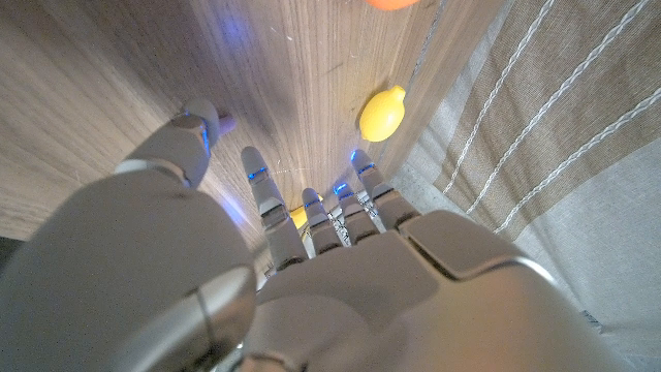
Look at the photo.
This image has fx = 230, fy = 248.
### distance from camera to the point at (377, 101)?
12.6 inches.

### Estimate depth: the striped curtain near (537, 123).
20.1 inches.

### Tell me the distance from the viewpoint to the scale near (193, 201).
Not in this picture.

